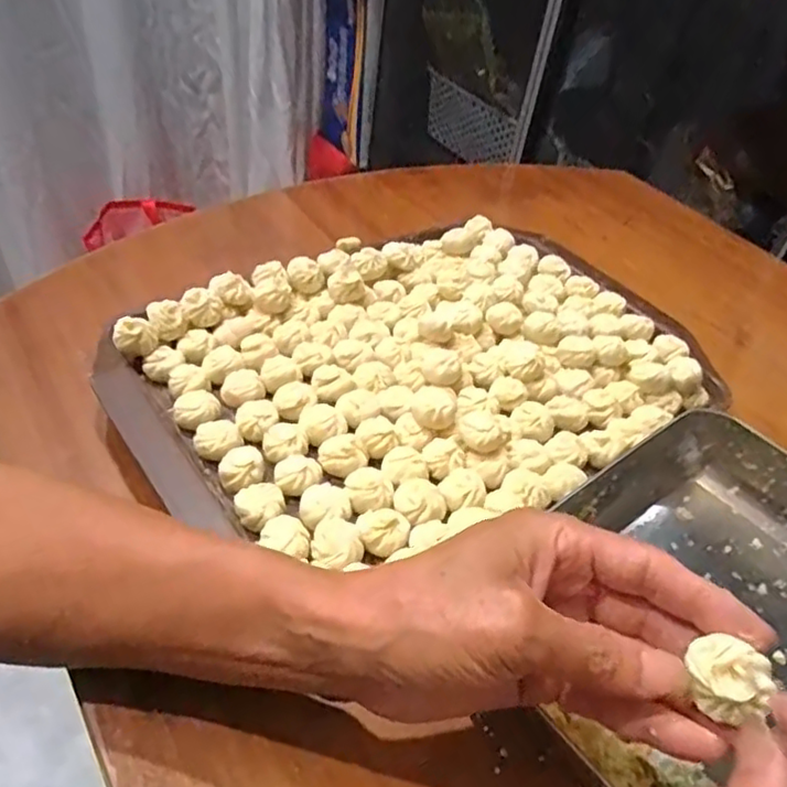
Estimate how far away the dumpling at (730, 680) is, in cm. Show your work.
Opposite edges: (730, 635), (730, 726)
Physical size ≈ 3.2 cm
Apparent size = 726 − 635 = 91 px
Focal length ≈ 660 px
Distance from the camera = focal length × physical size ÷ apparent size = 660 × 3.2 ÷ 91 = 23.2 cm
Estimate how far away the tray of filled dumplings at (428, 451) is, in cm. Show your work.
Opposite edges: (149, 484), (686, 330)
Physical size ≈ 40.0 cm
Apparent size = √((686 − 149)² + (484 − 330)²) = 559 px
Distance from the camera = focal length × physical size ÷ apparent size = 660 × 40.0 ÷ 559 = 47.2 cm
